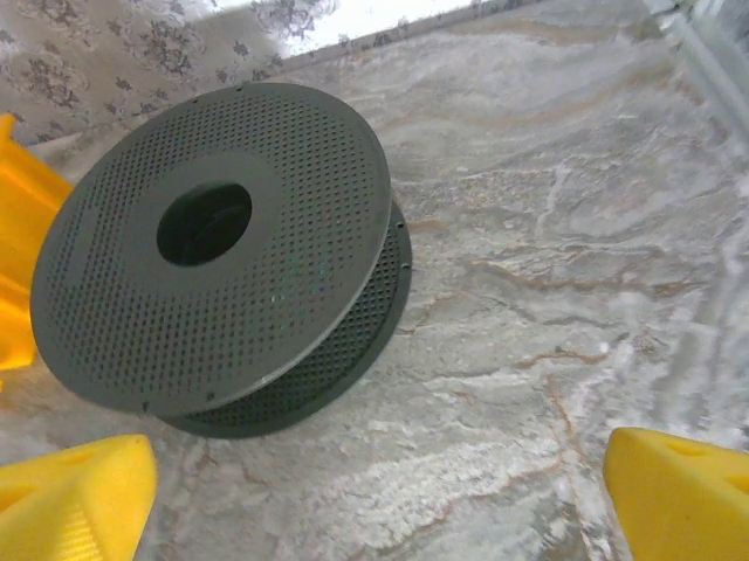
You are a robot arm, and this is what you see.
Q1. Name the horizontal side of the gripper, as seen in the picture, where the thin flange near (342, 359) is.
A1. left

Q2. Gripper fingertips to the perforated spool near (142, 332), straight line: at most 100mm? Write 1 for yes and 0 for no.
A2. 0

